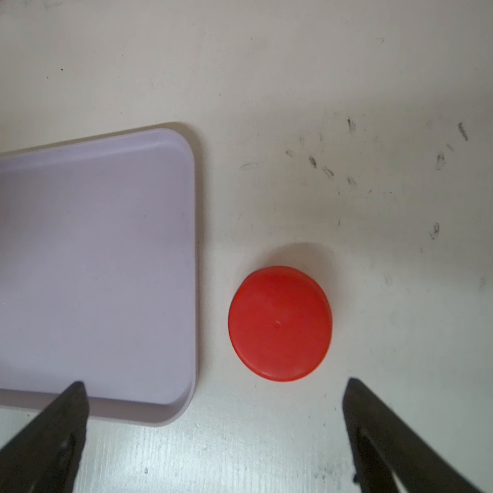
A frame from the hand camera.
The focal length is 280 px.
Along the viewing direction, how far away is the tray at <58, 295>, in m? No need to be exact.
about 0.26 metres
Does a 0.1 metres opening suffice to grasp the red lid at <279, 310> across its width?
yes
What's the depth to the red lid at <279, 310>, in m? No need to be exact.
about 0.18 metres
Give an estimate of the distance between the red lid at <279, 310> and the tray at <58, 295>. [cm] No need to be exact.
about 20 centimetres
